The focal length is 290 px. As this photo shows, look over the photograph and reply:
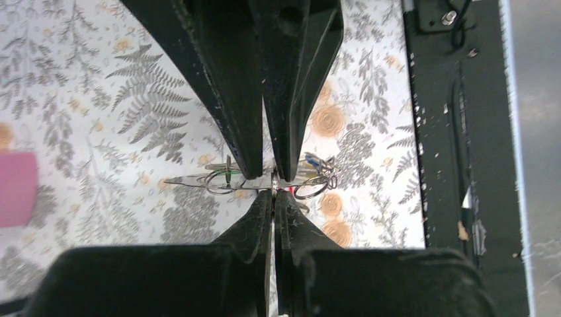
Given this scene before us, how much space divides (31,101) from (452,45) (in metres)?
0.54

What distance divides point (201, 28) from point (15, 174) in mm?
379

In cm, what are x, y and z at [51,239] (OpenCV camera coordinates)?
(-29.4, 10.0, 35.9)

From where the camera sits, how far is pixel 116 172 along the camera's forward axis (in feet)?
1.18

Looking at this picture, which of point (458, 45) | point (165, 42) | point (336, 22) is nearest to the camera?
point (165, 42)

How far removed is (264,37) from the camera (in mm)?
88

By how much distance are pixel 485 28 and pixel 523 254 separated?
293 millimetres

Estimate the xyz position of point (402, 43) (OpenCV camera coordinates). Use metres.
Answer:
(0.154, -0.150, 0.359)

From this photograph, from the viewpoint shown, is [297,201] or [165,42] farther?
[297,201]

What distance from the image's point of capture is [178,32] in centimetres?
9.3

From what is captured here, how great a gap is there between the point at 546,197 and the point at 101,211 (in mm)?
568

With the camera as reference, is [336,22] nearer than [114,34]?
Yes

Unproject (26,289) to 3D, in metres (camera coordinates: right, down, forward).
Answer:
(-0.325, 0.163, 0.359)

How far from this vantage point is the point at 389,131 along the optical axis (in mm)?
360

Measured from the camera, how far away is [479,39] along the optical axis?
356 millimetres

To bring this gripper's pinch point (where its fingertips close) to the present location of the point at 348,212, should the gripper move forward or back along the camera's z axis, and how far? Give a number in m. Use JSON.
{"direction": "forward", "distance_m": 0.212}

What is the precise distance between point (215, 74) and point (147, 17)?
2.7cm

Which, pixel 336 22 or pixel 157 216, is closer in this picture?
pixel 336 22

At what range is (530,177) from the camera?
0.36 metres

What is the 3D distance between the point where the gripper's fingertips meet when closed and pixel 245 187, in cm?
21.5

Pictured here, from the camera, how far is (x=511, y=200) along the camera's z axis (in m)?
0.36

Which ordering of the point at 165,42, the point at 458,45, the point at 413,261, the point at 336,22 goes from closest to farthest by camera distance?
the point at 413,261, the point at 165,42, the point at 336,22, the point at 458,45

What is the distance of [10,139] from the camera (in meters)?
0.36

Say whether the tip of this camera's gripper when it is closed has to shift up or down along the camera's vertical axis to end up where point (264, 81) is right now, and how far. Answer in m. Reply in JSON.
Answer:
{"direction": "up", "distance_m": 0.047}

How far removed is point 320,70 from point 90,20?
0.37 metres

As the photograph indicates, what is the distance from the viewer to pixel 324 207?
1.184 feet

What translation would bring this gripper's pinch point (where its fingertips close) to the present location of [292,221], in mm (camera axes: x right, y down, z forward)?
(6, 2, -52)
